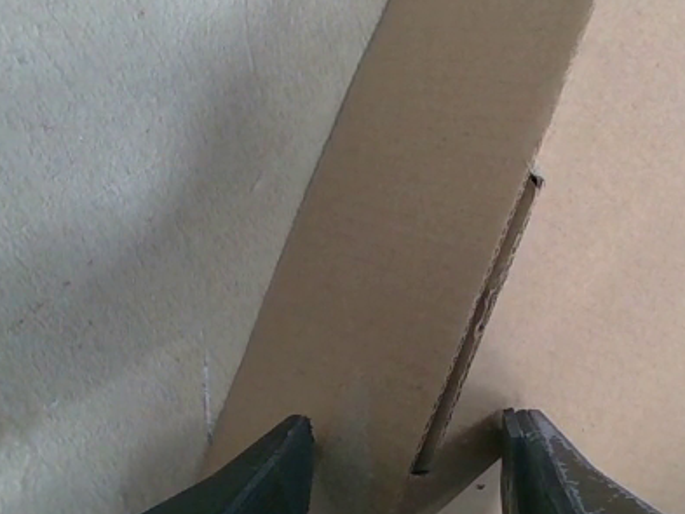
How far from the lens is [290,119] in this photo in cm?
17.7

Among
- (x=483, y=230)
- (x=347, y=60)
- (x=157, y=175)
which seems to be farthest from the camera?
(x=347, y=60)

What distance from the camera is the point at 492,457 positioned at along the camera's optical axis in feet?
0.479

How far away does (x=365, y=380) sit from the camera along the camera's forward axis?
14.9 centimetres

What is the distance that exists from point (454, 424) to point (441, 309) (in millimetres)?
22

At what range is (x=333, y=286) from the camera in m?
0.165

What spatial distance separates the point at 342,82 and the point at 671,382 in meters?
0.112

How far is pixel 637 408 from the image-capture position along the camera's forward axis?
174mm

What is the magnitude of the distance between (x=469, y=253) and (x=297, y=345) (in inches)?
1.91

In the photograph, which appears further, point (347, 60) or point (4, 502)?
point (347, 60)

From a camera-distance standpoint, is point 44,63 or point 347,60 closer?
point 44,63

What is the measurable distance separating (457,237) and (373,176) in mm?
31

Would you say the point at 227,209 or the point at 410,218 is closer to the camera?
the point at 410,218

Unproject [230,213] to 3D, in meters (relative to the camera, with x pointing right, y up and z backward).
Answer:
(-0.024, 0.009, -0.173)

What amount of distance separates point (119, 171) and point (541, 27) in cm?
8.8

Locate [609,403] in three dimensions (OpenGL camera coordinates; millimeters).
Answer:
(62, -34, -167)

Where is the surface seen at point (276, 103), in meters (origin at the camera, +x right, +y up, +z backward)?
(-0.014, 0.034, -0.175)

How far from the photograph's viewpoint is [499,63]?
0.486 ft

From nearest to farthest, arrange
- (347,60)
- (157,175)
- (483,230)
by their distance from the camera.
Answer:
(483,230) < (157,175) < (347,60)

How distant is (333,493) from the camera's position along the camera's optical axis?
146 millimetres

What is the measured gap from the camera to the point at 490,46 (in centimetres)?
15.1

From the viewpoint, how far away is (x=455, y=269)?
0.140m

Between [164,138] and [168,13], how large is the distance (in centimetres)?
2.5
